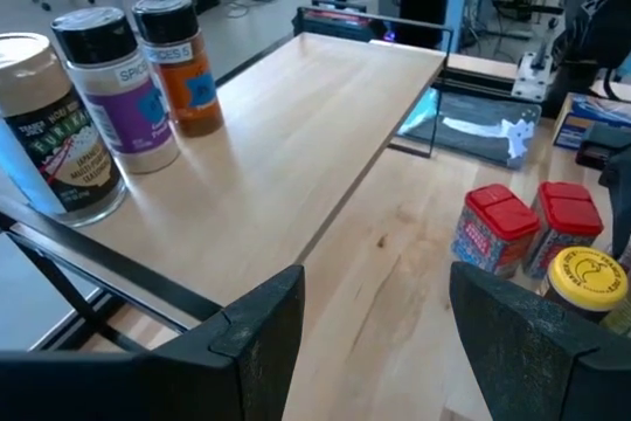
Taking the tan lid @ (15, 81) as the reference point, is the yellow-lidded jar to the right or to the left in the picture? right
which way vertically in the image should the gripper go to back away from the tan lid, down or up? down
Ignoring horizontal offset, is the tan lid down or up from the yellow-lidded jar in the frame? up
